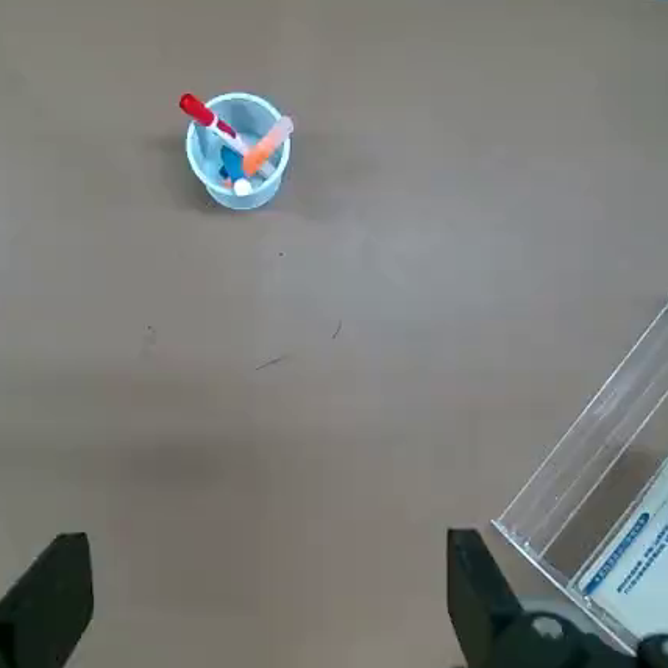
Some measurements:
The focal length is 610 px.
### The pink pen at pixel (192,108) sits on which side of the fingers, left or right?
left

### how far do the fingers have to go forward to get to the pink pen at pixel (192,108)
Report lengths in centimeters.
36.6

